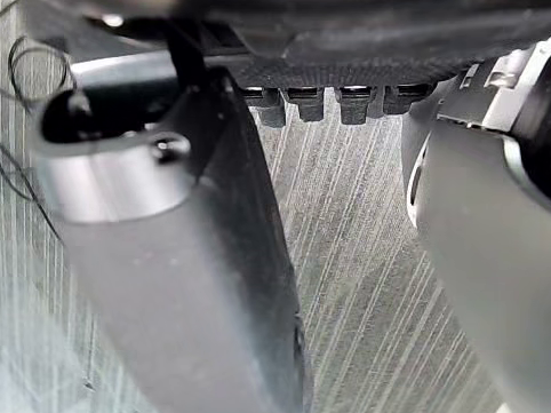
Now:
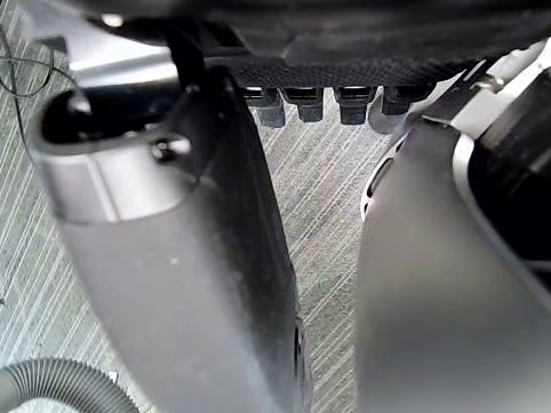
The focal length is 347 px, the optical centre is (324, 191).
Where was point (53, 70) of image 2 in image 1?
hidden
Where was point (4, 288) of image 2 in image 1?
[86, 373]
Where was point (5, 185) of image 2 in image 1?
[56, 283]
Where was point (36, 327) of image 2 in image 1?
[126, 398]
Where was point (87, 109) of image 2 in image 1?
on the gripper
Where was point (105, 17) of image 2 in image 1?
on the gripper
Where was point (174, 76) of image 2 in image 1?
on the gripper
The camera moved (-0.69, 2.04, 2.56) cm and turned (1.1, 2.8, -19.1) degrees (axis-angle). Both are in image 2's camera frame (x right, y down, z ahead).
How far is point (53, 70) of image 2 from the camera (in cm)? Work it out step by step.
Same point in image 1: hidden, so can't triangulate
Depth by eye ~ 71.5 cm
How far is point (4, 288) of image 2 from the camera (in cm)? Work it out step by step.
Same point in image 1: (86, 373)
Lens distortion: small
With the camera's turn undone = (86, 373) rotated by (-1.1, -2.8, 19.1) degrees = (8, 293)
Shift in y = 293 - 288 = 5 px, too small to triangulate
Depth by eye ~ 88.4 cm
